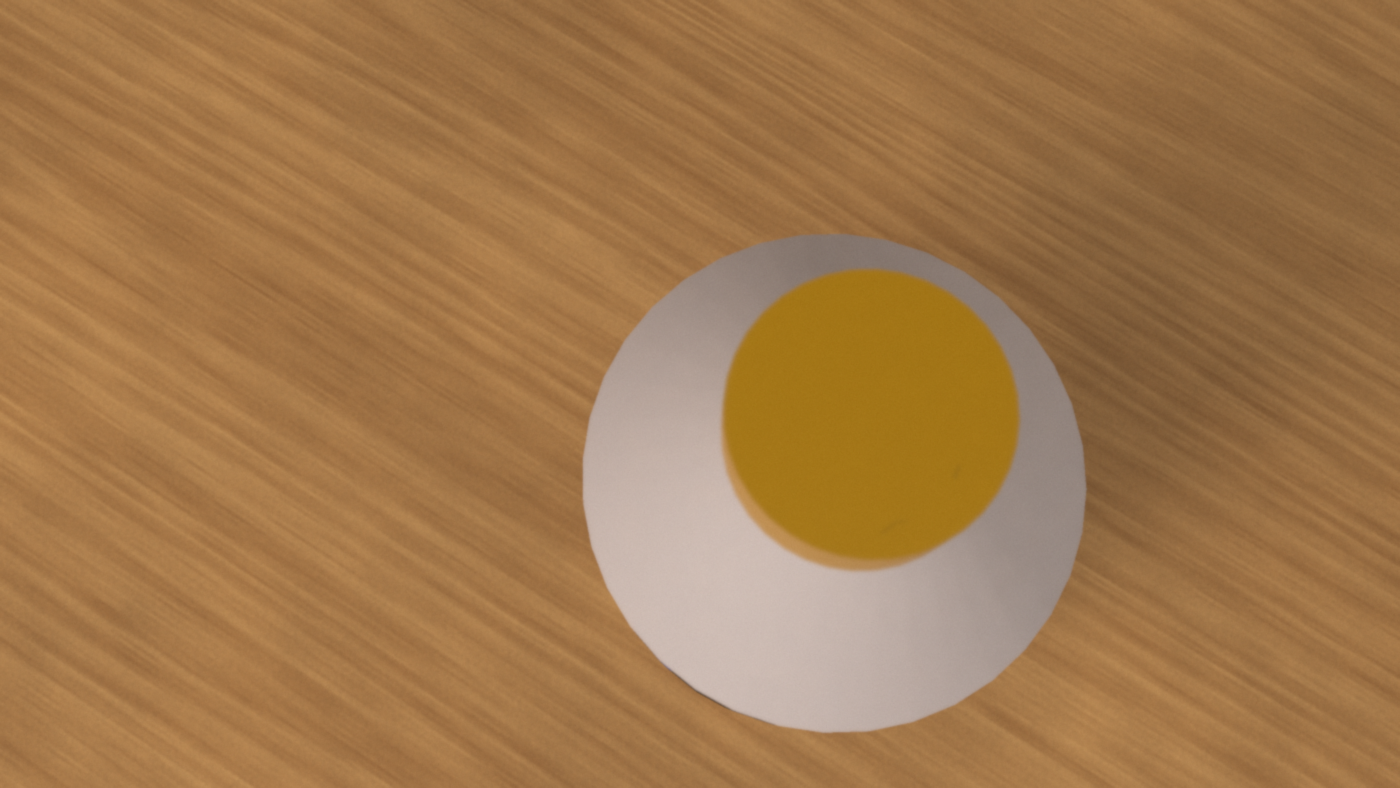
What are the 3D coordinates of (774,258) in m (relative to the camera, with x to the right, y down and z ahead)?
(0.010, -0.018, 0.189)

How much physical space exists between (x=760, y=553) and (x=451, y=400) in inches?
5.45

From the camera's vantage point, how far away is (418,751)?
0.276 meters

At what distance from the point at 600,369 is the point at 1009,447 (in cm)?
15.3

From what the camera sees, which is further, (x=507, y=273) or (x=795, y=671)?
(x=507, y=273)

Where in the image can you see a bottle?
(834, 483)

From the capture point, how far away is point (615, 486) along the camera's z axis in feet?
0.598

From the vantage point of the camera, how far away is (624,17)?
1.005 ft

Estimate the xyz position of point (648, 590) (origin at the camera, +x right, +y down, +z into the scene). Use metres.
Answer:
(-0.006, 0.024, 0.180)

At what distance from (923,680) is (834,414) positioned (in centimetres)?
4.6

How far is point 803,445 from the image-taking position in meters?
0.147

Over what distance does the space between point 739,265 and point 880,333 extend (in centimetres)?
4.4

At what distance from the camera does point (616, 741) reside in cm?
27.6

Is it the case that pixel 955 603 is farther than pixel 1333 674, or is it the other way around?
pixel 1333 674

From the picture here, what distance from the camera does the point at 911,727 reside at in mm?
277

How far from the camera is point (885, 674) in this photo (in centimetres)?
17.5

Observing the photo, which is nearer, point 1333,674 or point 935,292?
point 935,292

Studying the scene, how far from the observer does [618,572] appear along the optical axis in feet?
0.602
